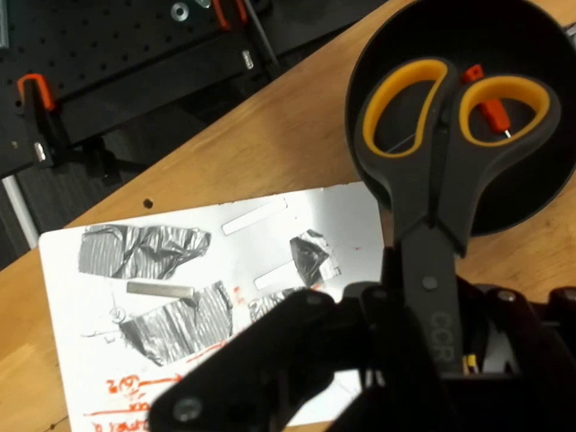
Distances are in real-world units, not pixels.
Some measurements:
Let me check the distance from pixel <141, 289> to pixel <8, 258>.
48.2 inches
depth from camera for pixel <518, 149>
5.9 inches
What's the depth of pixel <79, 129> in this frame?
20.1 inches
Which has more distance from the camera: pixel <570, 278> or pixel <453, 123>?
pixel <570, 278>
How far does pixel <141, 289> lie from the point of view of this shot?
15.7 inches
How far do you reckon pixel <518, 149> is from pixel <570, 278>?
10.8 inches
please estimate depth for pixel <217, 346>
15.4 inches
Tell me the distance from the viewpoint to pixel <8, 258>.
55.0 inches
